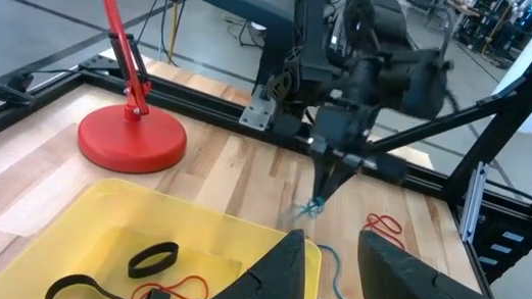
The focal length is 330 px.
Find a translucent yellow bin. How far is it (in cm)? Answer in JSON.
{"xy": [124, 217], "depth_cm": 38.2}
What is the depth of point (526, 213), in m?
0.703
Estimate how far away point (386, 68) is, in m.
0.395
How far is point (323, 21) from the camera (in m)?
0.520
